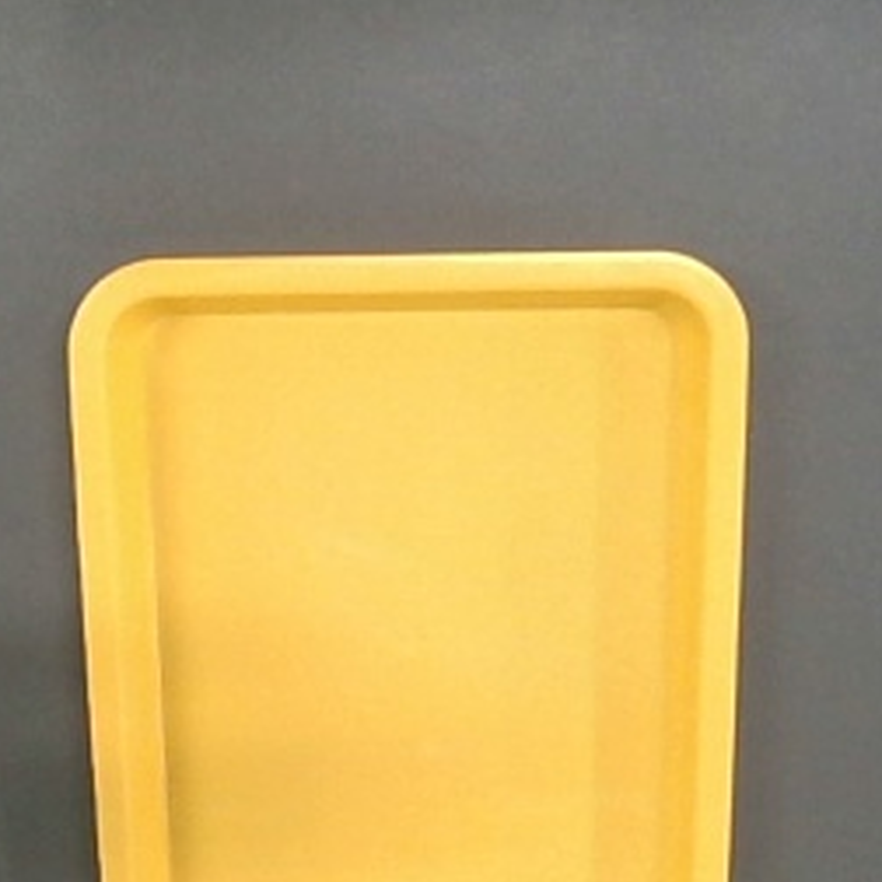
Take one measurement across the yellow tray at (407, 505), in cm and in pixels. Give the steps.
Physical span ≈ 26.1 cm
Edge pixels: (89, 649), (733, 640)
Span in pixels = sqrt((733 - 89)^2 + (649 - 640)^2) = 644 px
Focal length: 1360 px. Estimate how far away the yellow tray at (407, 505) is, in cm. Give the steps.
Depth = focal length * physical span / span in pixels = 1360 * 26.1 / 644 = 55.1 cm
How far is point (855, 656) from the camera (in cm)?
57.5
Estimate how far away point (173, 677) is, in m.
0.582
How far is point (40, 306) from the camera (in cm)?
55.6
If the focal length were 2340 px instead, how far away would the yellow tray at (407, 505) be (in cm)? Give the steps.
Depth = focal length * physical span / span in pixels = 2340 * 26.1 / 644 = 94.8 cm
